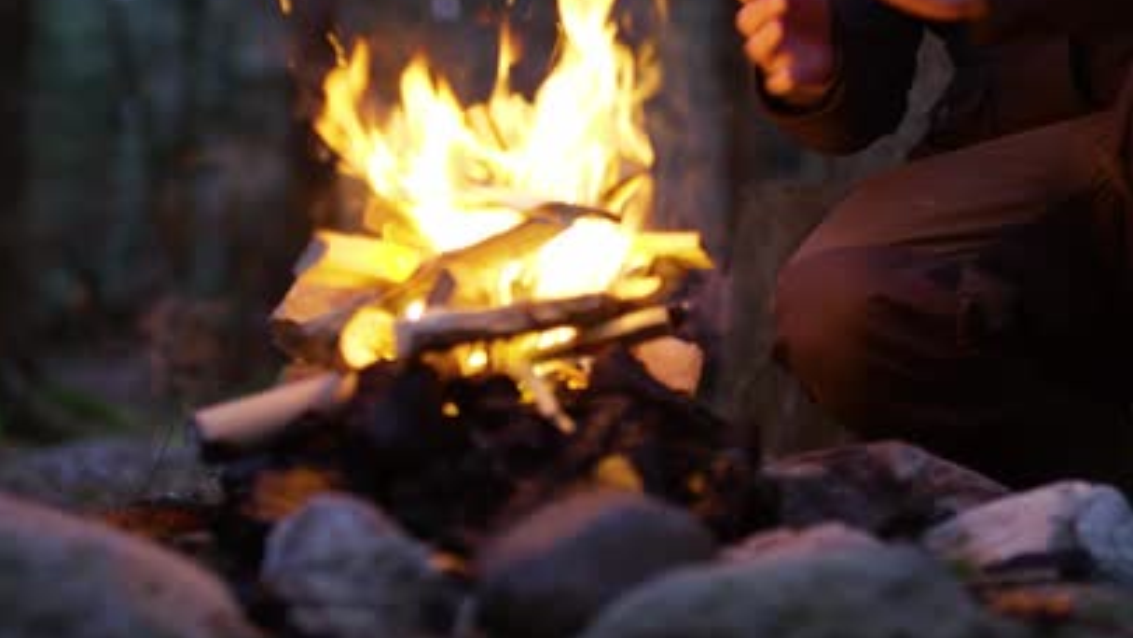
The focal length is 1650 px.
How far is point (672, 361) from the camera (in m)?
3.395
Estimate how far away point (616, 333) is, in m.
3.127
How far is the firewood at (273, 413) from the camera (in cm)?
282.0
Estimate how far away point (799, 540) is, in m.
2.571
